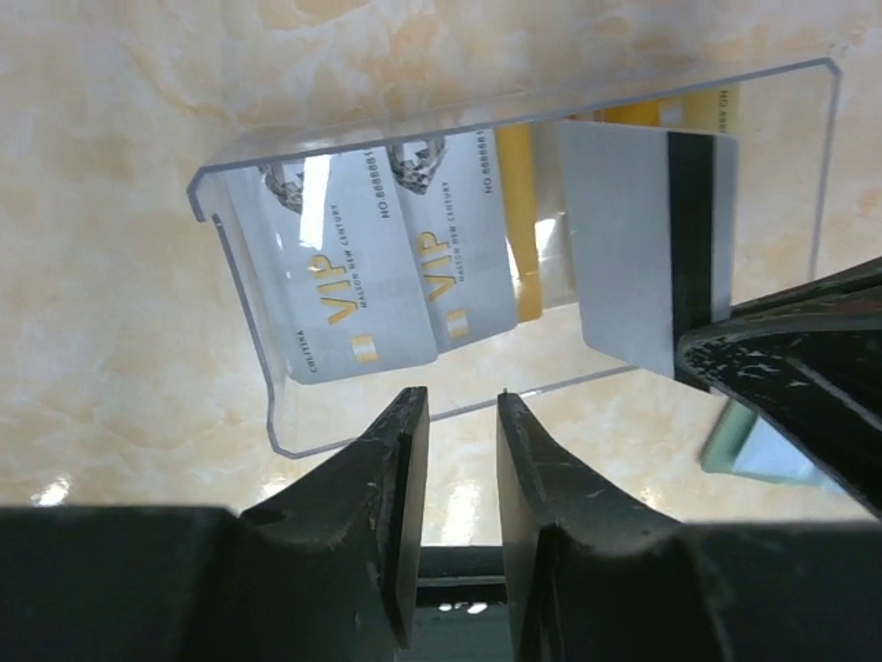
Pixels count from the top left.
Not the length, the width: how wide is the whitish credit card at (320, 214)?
5.6 cm

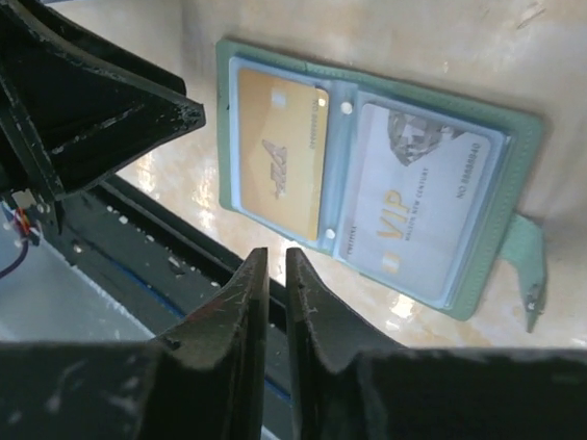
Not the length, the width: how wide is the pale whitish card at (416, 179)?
5.5 cm

